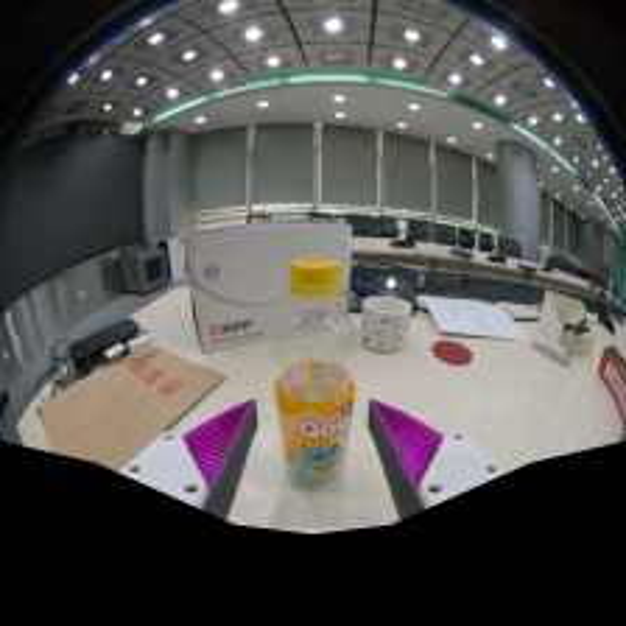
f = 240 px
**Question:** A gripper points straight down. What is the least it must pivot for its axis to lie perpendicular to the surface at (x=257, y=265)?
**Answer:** Approx. 89 degrees.

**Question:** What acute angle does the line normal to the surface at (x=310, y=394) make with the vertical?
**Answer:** Approx. 89 degrees.

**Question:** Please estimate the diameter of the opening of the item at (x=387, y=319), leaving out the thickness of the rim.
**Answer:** Approx. 88 millimeters.

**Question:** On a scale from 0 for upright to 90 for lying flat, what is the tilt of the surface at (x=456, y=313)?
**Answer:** Approx. 87 degrees.

